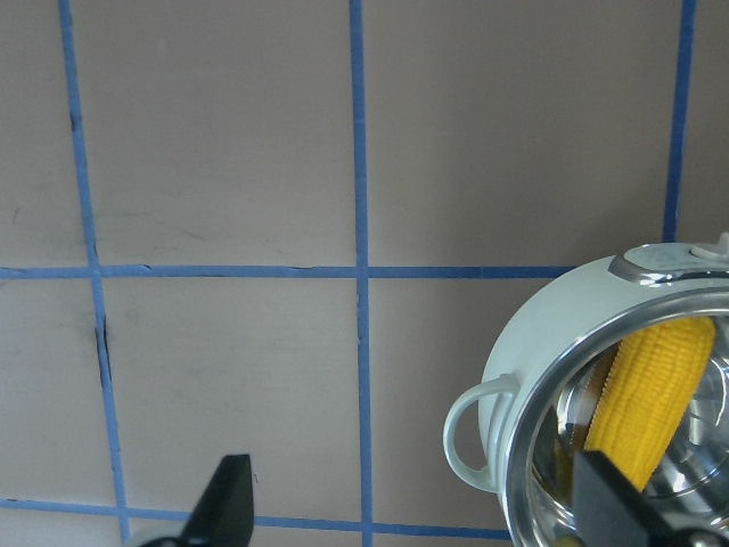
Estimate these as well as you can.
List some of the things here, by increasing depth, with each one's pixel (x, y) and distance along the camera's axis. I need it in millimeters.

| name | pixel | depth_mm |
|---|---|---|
| white electric pot | [537, 394] | 303 |
| yellow corn cob | [656, 370] | 337 |

